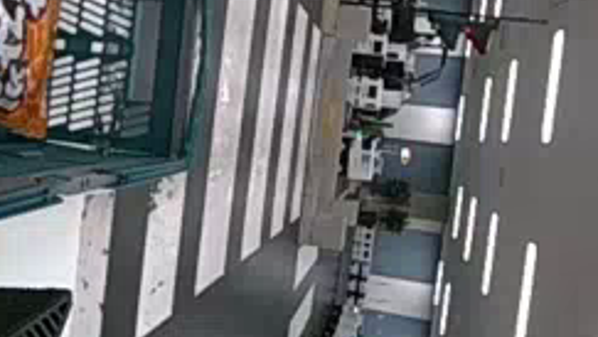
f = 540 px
**Question:** how far away is point (303, 23) from the camera in this shot
(in feet) Digits only.
**Answer:** 17.4

**Question:** I'd like to know the distance between point (303, 23) and point (323, 141). (in feet) Digits only.
**Answer:** 7.0

**Question:** I want to know how far point (323, 141) is from the camera. (in feet) Digits only.
**Answer:** 23.3

**Question:** Compute the depth of point (375, 188) in camera coordinates. (in feet) Digits only.
**Answer:** 46.6

**Question:** Find the distance between point (500, 136) and the camera. (in feet) Digits only.
**Answer:** 28.7

**Question:** How far is it from point (500, 136) over to point (454, 202) (feet)? Digits only.
**Answer:** 15.4

**Question:** Find the distance between point (454, 202) and the camera. (in feet) Digits only.
**Answer:** 43.4

